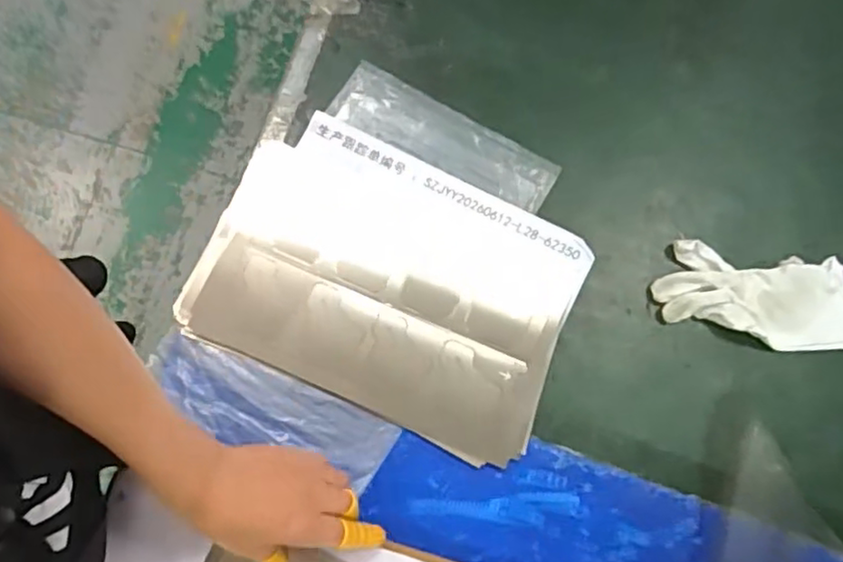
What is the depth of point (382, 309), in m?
0.59
